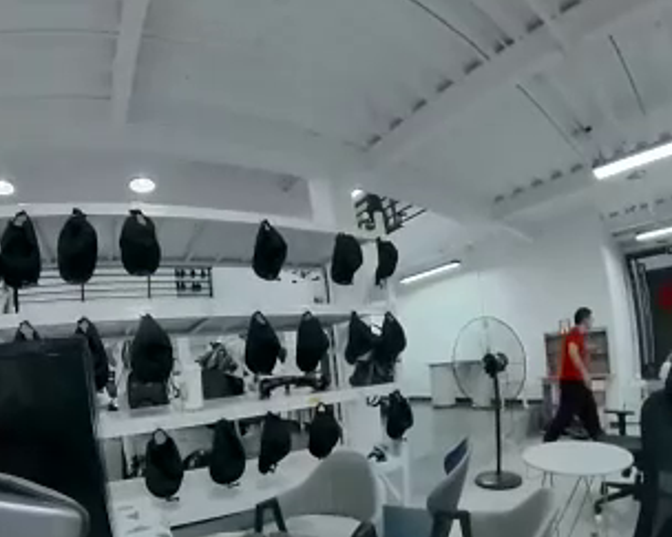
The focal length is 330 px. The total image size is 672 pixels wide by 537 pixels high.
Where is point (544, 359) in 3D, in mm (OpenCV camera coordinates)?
(3004, 1107, 4391)

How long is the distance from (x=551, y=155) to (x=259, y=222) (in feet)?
10.43

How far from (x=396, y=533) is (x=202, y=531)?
1168 millimetres

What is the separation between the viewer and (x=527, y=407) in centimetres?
424.5

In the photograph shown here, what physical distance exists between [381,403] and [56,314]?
2015 mm

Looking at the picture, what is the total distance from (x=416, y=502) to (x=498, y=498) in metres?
0.68

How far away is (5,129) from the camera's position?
141.4 cm

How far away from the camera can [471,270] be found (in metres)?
5.46

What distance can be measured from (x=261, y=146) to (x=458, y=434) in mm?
4033

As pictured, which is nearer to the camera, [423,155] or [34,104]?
[34,104]

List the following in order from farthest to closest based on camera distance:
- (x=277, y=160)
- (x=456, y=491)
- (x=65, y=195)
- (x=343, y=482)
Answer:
(x=65, y=195) → (x=277, y=160) → (x=343, y=482) → (x=456, y=491)

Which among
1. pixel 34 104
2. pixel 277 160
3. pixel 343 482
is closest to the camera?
pixel 343 482

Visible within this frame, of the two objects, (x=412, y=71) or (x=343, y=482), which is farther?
(x=412, y=71)

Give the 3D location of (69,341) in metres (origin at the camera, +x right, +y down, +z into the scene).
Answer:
(-0.420, 0.093, 0.418)

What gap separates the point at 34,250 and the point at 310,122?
83.31 inches

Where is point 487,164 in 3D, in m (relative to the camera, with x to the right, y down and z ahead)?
(1.521, -1.084, 3.429)

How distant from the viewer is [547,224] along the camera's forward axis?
4.65 meters

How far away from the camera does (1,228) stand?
903 millimetres

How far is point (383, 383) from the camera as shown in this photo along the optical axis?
5.725 feet

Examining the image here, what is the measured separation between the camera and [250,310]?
137.0 centimetres

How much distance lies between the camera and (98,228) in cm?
121.6

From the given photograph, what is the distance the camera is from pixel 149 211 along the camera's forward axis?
4.082 feet

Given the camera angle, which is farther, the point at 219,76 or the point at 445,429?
the point at 445,429
